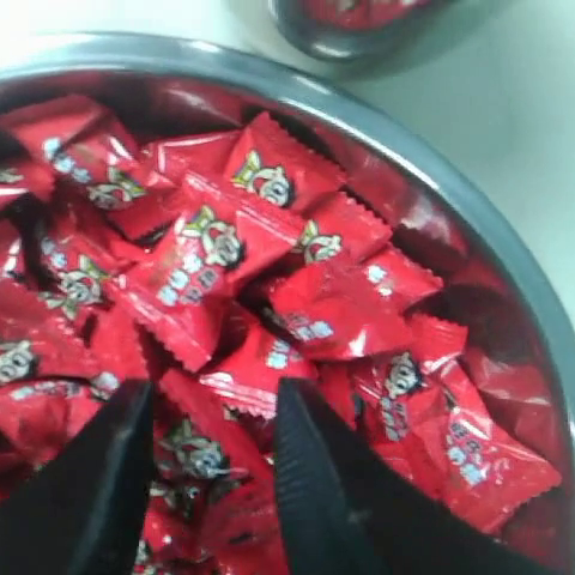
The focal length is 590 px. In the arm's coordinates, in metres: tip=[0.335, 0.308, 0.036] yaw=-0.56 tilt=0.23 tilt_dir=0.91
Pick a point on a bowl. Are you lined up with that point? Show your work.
Bowl: at (168, 84)
Spot straight below the gripper: (213, 392)
Gap right in the image ≈ -0.012 m
Gap up in the image ≈ 0.069 m
Image right, in the arm's axes = (cos(yaw), sin(yaw)) = (cos(-0.56), sin(-0.56)) = (0.847, -0.531)
Image up, in the arm's axes = (-sin(yaw), cos(yaw)) = (0.531, 0.847)
Move = gap right * image right + gap up * image up = -0.012 * (0.847, -0.531) + 0.069 * (0.531, 0.847) = (0.026, 0.065) m
Target = tip + move = (0.335, 0.308) + (0.026, 0.065) = (0.361, 0.373) m
Distance to move = sqrt(0.026^2 + 0.065^2) = 0.070 m
Lined up (within 0.02 m)? 0.070 >= 0.02, so no
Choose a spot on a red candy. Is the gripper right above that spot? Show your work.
Red candy: at (270, 164)
Spot straight below the gripper: (213, 392)
Gap right in the image ≈ 0.012 m
Gap up in the image ≈ 0.052 m
Image right, in the arm's axes = (cos(yaw), sin(yaw)) = (cos(-0.56), sin(-0.56)) = (0.847, -0.531)
Image up, in the arm's axes = (-sin(yaw), cos(yaw)) = (0.531, 0.847)
Move = gap right * image right + gap up * image up = 0.012 * (0.847, -0.531) + 0.052 * (0.531, 0.847) = (0.038, 0.038) m
Target = tip + move = (0.335, 0.308) + (0.038, 0.038) = (0.373, 0.346) m
Distance to move = sqrt(0.038^2 + 0.038^2) = 0.054 m
Lined up (within 0.02 m)? 0.054 >= 0.02, so no
